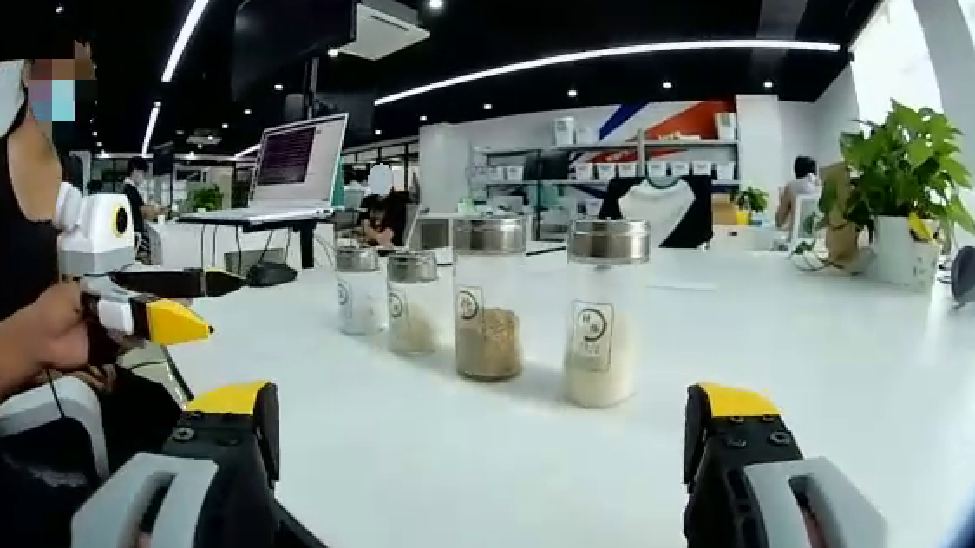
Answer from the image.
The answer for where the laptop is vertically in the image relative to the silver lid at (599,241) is up.
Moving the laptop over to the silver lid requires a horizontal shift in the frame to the right.
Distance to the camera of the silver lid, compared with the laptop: closer.
